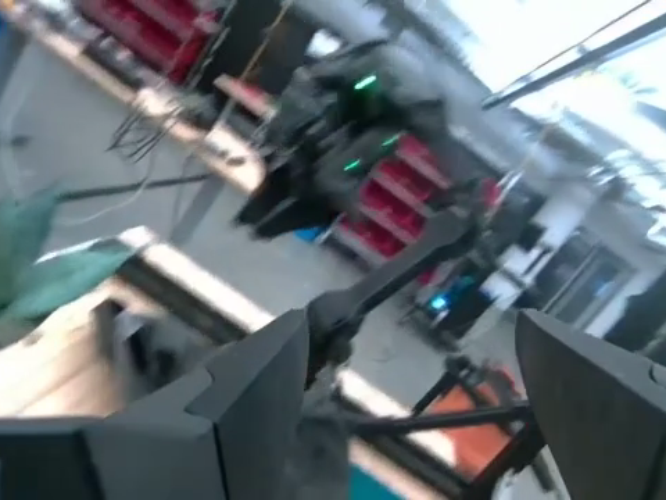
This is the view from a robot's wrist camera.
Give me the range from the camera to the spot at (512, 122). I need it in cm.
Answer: About 462.4 cm.
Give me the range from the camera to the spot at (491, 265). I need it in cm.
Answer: About 410.4 cm.
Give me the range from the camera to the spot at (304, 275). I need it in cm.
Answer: About 368.4 cm.
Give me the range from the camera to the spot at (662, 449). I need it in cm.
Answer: About 5.6 cm.
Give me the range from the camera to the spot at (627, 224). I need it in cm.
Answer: About 451.2 cm.
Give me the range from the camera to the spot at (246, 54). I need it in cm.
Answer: About 485.1 cm.
